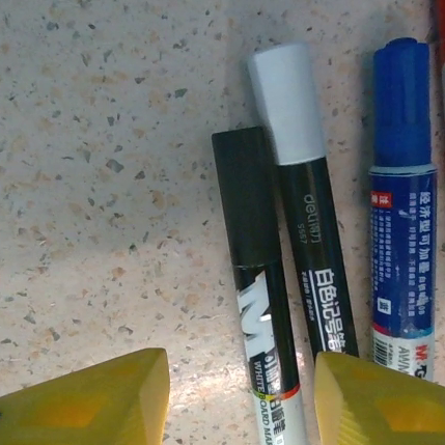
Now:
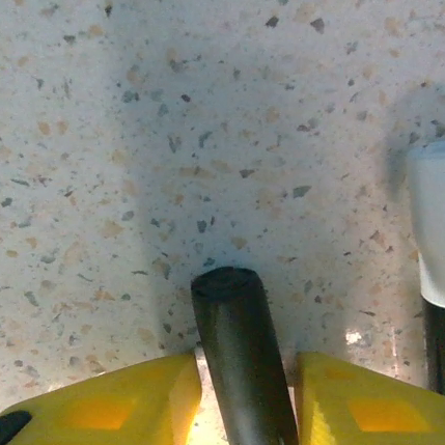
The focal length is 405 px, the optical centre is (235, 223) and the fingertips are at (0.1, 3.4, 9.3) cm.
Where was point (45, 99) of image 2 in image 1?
out of view
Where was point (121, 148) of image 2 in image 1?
[48, 63]
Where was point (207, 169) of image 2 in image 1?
[111, 77]
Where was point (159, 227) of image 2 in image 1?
[80, 122]
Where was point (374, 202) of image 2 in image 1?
[235, 100]
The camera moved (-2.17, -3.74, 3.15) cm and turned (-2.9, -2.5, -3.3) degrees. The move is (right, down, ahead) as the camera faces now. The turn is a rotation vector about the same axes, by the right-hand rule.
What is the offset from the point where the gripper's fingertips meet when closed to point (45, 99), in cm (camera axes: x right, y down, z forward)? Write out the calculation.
Same point in image 1: out of view, so can't triangulate
Depth ≈ 7.3 cm
Right of the camera = (x − centre x) × depth / focal length = (45 − 235) × 7.3 / 405 = -3.4 cm
Down from the camera = (y − centre y) × depth / focal length = (99 − 223) × 7.3 / 405 = -2.2 cm
From the fingertips = (right, down, depth) − fingertips = (-3.4, -2.2, 7.3) − (0.1, 3.4, 9.3) = (-3.5, -5.6, -2.0) cm
Would the fingertips close on that exact spot? no
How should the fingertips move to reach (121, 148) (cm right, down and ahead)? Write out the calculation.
Same point in image 1: (48, 63)
Lens distortion: small
Without the rotation = (48, 63) rotated by (2.9, 2.5, 3.3) degrees = (75, 32)
Shift in y = 32 − 148 = -116 px
Pixels from centre = 32 − 223 = -191 px
Depth = (focal length × move down − pixels from centre × move ahead) / shift = (405 × (-3.74) − (-191) × 3.15) / (-116) = (-1514.7 − (-601.65)) / (-116) = -913.05 / (-116) = 7.9 cm
Right of the camera = (x − centre x) × depth / focal length = (121 − 235) × 7.9 / 405 = -2.2 cm
Down from the camera = (y − centre y) × depth / focal length = (148 − 223) × 7.9 / 405 = -1.5 cm
From the fingertips = (right, down, depth) − fingertips = (-2.2, -1.5, 7.9) − (0.1, 3.4, 9.3) = (-2.3, -4.9, -1.4) cm
Would the fingertips close on that exact spot? no
